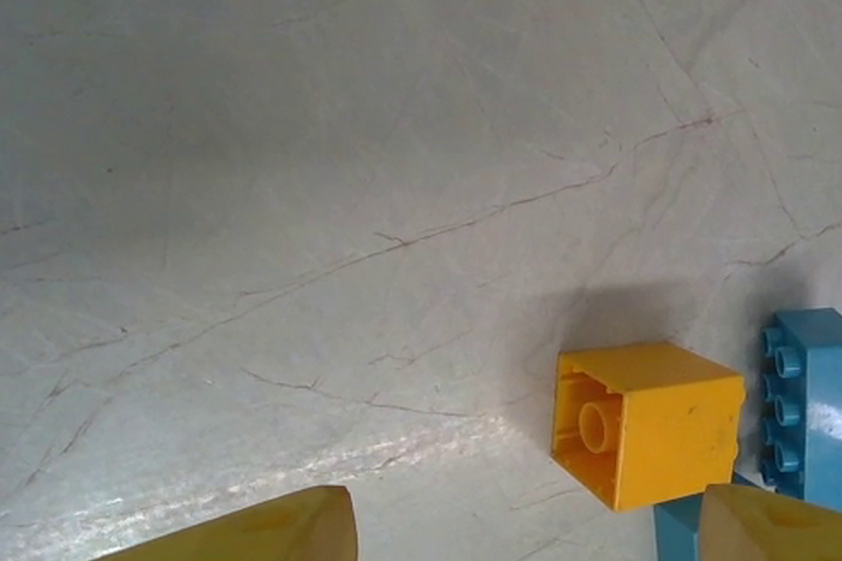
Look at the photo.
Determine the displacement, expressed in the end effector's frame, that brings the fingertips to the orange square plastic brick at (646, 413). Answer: Right by 3.0 centimeters, down by 3.0 centimeters, forward by 6.2 centimeters.
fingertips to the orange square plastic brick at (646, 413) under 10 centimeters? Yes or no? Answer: Yes.
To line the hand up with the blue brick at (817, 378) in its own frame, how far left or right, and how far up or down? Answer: Right by 8.5 centimeters, down by 4.1 centimeters.
